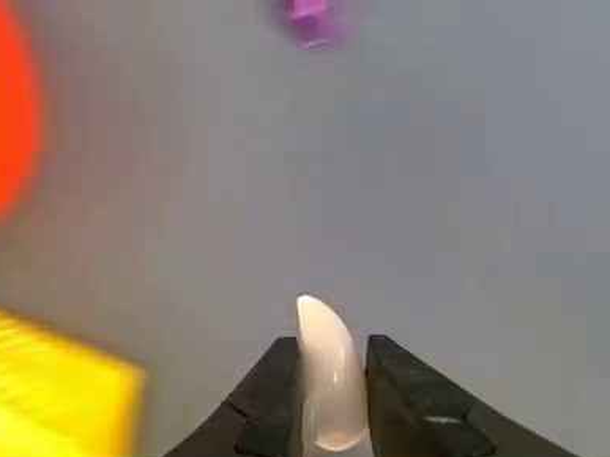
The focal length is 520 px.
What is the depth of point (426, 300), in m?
0.154
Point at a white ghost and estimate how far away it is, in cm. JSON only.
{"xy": [328, 378], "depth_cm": 9.9}
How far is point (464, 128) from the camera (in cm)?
13.6
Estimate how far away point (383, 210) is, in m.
0.149
